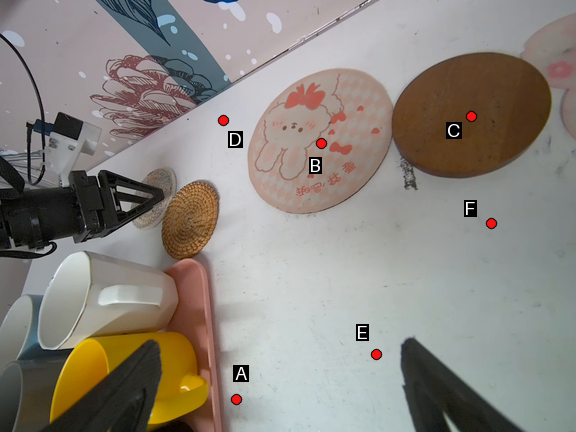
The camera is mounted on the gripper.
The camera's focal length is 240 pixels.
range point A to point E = 14.3 centimetres
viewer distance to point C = 20.8 centimetres
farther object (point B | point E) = point B
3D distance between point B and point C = 13.5 centimetres
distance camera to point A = 23.7 centimetres
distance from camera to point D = 37.8 centimetres
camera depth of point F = 18.9 centimetres
